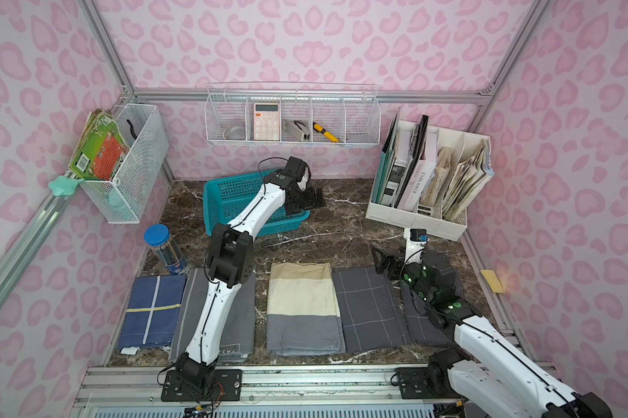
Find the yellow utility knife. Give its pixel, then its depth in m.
(331, 137), 0.989 m
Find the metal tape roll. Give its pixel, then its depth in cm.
(237, 134), 98.7 cm
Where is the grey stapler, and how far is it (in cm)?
(300, 133), 91.0 cm
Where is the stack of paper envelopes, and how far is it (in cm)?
(464, 181), 93.9 cm
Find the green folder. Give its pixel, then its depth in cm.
(386, 160), 89.4 cm
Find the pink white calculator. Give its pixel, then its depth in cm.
(266, 128), 96.8 cm
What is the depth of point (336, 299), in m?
0.88
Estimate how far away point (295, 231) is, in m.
1.06
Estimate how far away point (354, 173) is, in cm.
126.2
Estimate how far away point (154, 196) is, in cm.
116.5
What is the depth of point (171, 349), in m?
0.79
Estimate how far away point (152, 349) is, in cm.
81.2
